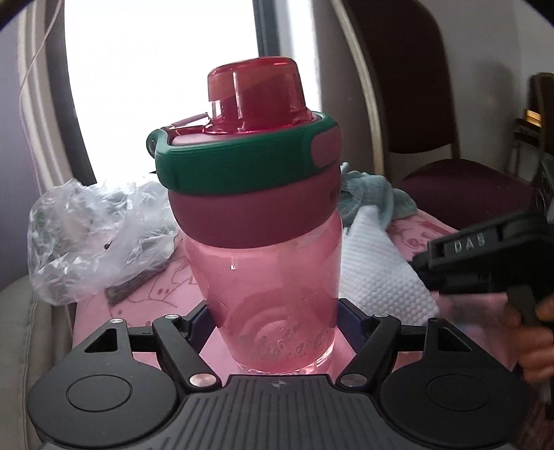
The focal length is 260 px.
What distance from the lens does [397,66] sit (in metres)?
0.443

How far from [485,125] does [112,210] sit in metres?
1.414

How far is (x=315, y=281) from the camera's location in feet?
0.330

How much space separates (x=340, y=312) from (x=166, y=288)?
20.9cm

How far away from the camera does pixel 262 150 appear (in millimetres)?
66

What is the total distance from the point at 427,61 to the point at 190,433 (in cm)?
78.5

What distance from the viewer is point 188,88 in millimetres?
510

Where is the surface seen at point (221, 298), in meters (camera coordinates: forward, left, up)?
(0.101, 0.025, -0.022)

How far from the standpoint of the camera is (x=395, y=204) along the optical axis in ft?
1.118

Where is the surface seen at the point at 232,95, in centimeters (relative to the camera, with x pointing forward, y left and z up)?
(6.8, 1.5, 4.5)

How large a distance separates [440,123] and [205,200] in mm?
736

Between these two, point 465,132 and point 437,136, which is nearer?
point 437,136

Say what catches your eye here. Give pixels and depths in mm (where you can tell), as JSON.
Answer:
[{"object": "dark red chair", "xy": [462, 187], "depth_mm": 412}, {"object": "paper towel", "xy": [374, 263]}, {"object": "crumpled clear plastic bag", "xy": [87, 235]}, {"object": "pink see-through bottle", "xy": [270, 277]}]

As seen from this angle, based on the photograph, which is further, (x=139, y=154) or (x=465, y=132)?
(x=465, y=132)

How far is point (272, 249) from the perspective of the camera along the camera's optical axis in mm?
85

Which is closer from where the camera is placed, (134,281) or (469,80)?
(134,281)

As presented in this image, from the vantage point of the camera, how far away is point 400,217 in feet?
1.098

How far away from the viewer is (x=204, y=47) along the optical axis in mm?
470
